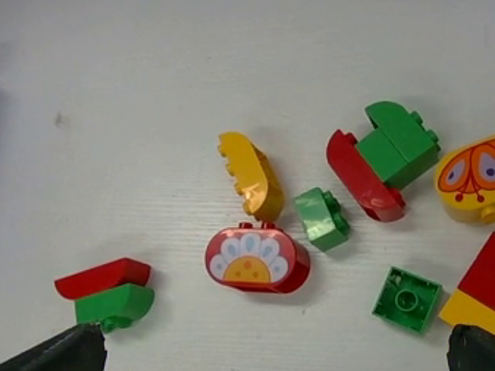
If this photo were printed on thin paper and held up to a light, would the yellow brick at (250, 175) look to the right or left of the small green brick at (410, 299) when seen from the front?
left
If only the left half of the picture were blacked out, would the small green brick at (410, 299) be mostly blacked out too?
no
